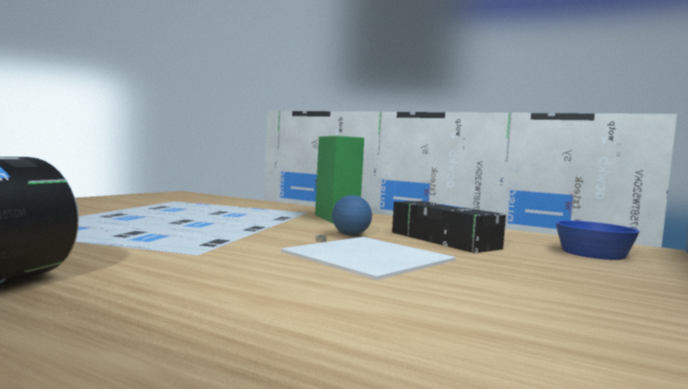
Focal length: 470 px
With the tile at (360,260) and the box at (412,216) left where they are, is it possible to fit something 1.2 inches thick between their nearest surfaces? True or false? true
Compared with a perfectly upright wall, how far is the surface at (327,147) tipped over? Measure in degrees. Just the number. 0
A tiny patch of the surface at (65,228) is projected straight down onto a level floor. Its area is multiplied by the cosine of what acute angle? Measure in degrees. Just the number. 85
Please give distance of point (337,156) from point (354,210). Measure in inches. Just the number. 4.4
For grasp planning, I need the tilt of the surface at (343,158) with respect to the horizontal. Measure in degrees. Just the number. 90
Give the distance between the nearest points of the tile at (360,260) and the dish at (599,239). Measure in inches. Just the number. 5.3
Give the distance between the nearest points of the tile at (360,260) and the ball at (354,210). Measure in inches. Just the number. 0.4
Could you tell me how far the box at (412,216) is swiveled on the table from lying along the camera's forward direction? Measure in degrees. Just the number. 37
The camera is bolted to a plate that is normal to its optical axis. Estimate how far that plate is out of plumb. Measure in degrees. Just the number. 5
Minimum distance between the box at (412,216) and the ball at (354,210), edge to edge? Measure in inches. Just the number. 1.3
